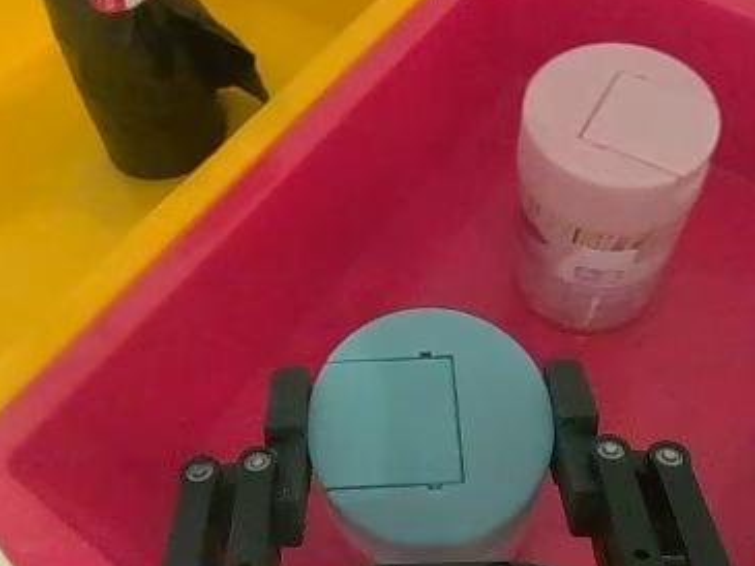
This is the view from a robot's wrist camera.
depth reading for the pink-lidded jar:
0.20 m
the pink-lidded jar width estimate:
0.05 m
